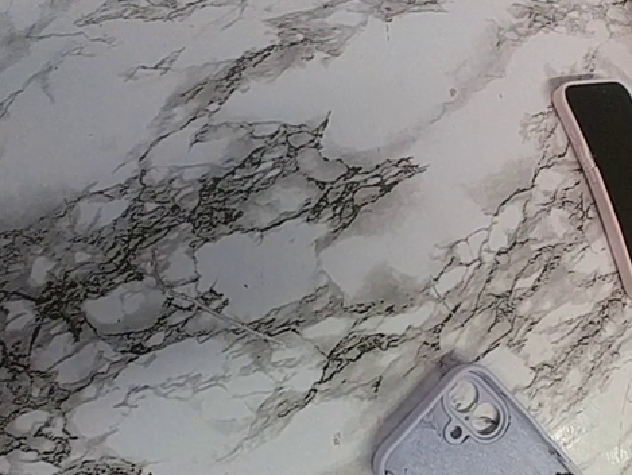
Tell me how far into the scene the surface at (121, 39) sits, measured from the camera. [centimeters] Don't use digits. Twenty-three centimetres
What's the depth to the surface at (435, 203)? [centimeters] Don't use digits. Twenty-three centimetres
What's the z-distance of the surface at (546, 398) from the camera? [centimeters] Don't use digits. Twenty-one centimetres
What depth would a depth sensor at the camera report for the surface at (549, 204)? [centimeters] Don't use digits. Twenty-four centimetres
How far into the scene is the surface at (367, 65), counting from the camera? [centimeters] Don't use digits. Twenty-five centimetres
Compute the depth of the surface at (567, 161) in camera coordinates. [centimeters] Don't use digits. Twenty-five centimetres
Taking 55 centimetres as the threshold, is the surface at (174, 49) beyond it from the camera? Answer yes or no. No
